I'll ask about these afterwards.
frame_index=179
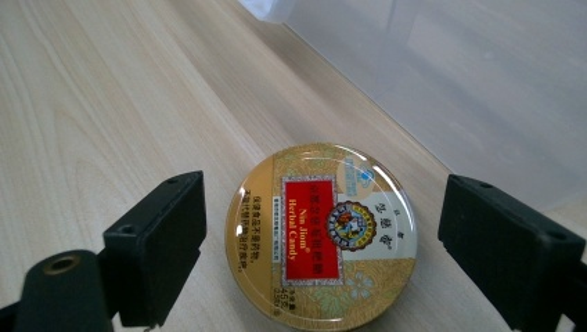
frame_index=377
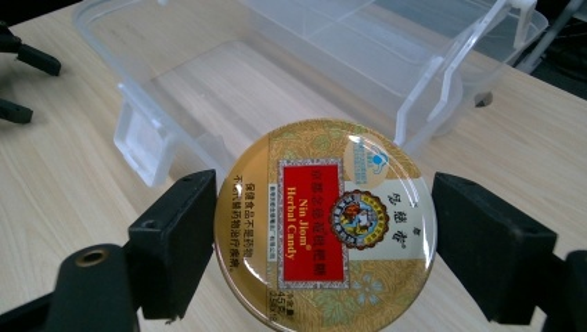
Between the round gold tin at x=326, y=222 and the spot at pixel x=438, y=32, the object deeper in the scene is the spot at pixel x=438, y=32.
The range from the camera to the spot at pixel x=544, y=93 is 36.3 centimeters.
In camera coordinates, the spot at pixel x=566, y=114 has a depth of 34.3 centimeters.
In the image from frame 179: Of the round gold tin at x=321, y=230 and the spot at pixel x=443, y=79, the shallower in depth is the round gold tin at x=321, y=230.
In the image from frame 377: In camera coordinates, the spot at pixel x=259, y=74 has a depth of 38.2 centimeters.
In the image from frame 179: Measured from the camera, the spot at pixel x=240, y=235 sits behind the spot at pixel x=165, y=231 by 4.0 centimeters.
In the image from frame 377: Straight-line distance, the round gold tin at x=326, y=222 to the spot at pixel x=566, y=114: 40.7 centimeters.
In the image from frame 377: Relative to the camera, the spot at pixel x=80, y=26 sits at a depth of 26.8 centimeters.
